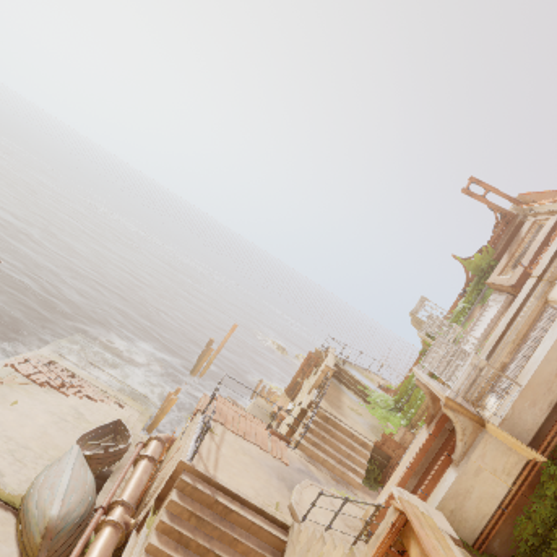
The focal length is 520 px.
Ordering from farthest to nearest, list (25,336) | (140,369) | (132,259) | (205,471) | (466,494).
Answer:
(132,259) → (140,369) → (25,336) → (205,471) → (466,494)

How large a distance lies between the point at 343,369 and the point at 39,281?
27.1 meters

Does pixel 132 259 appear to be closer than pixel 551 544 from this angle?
No

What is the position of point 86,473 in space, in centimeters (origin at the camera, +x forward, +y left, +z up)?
(1426, 527, -536)

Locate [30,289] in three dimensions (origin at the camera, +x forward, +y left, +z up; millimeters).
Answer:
(39436, 18976, -903)

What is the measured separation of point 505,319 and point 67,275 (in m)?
43.6

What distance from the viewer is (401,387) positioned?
27430 millimetres

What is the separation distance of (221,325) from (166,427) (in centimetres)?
3989

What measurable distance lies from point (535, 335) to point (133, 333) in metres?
37.1

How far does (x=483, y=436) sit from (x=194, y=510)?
6.61 m

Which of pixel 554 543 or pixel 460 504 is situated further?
pixel 460 504

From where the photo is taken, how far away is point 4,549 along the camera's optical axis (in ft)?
36.9

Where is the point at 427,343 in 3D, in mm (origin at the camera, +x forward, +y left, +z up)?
(24988, -7127, -3134)

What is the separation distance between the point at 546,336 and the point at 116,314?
4070cm

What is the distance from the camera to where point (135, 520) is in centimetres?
1274

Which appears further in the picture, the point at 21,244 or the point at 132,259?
the point at 132,259

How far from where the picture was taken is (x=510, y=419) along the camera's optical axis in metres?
11.5

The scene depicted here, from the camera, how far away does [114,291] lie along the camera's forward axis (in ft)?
177

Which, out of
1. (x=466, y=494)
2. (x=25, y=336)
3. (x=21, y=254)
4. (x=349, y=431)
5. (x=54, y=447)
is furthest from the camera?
(x=21, y=254)

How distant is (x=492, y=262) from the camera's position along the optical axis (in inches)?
1065

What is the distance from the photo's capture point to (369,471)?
19.4 m

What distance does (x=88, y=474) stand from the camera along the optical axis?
46.7 feet

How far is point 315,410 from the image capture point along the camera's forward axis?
733 inches
